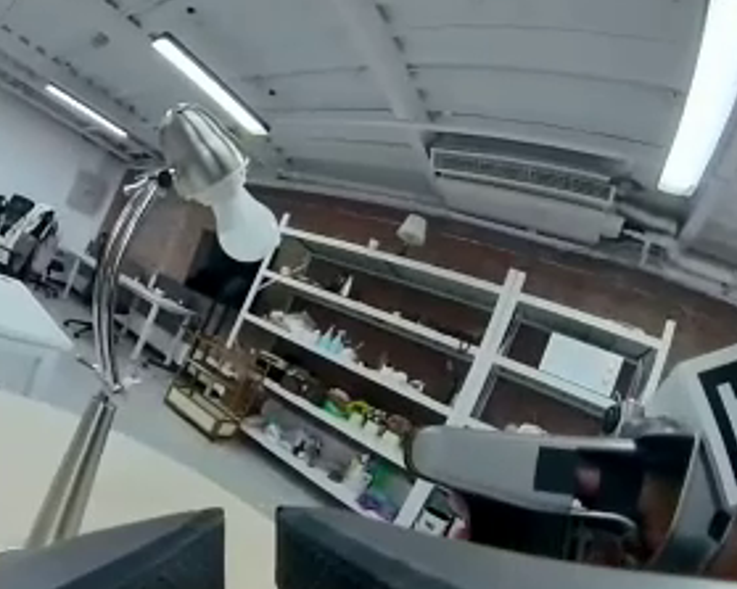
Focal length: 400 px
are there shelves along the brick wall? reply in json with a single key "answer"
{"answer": "yes"}

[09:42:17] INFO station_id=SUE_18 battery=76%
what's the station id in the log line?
the station id is SUE_18.

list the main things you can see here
metal lamp, white bulb, shelves, wooden cart, ceiling lights, air conditioner, gripper jaws

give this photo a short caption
tilted view of a workshop from a gripper

Pixel <257, 297> — depth? Roughly is fine.
It's roughly 4.0 m from the lens.

